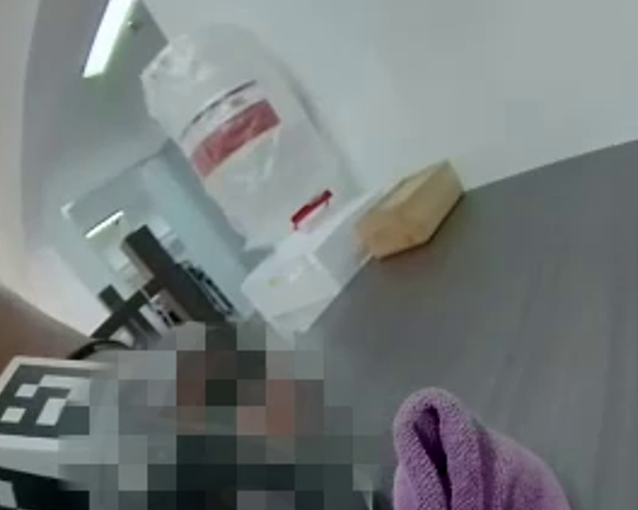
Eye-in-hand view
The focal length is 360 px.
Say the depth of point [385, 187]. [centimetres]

About 84.5 centimetres

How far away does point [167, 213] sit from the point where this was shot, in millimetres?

About 4333 millimetres

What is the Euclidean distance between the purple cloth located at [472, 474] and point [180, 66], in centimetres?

About 81.2 centimetres

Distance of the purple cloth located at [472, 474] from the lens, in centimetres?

About 8.4 centimetres

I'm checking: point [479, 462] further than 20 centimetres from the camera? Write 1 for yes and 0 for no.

0

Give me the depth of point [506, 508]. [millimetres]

About 82 millimetres

